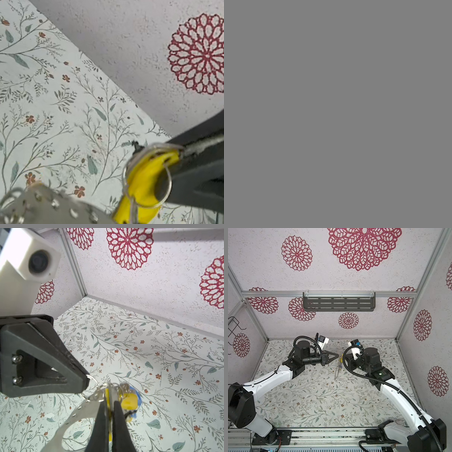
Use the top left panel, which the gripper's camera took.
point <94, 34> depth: 712 millimetres
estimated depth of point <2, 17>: 571 millimetres
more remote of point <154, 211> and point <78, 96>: Point <78, 96>
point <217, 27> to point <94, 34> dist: 284 millimetres
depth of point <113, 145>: 559 millimetres
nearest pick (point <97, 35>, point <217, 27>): Point <217, 27>
